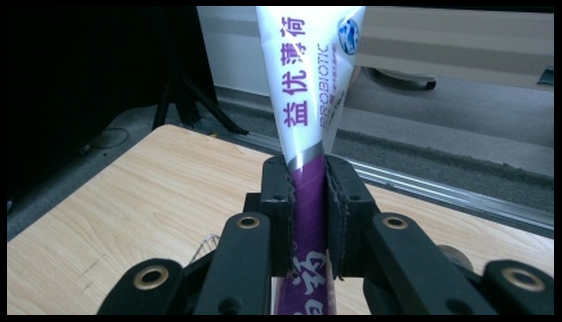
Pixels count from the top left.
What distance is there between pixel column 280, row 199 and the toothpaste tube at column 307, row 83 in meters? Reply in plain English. Straight-line distance, pixel column 280, row 199 to the toothpaste tube at column 307, row 83: 0.04 m.
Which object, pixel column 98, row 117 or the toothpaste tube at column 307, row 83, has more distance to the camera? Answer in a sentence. Seen from the camera, of pixel column 98, row 117 and the toothpaste tube at column 307, row 83 the further one is pixel column 98, row 117.
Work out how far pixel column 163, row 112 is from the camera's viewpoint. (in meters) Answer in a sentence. From where the picture was taken, pixel column 163, row 112 is about 1.47 m away.
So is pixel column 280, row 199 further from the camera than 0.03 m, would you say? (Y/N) Y.
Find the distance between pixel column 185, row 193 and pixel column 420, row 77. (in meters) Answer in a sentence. Taking depth into account, pixel column 185, row 193 and pixel column 420, row 77 are 1.68 m apart.
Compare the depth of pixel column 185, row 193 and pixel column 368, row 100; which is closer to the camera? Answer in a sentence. Pixel column 185, row 193 and pixel column 368, row 100 differ in depth, and the closer of them is pixel column 185, row 193.
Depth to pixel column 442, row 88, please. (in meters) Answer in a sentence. Pixel column 442, row 88 has a depth from the camera of 1.71 m.
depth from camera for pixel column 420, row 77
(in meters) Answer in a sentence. Along the camera's viewing axis, pixel column 420, row 77 is 1.68 m out.
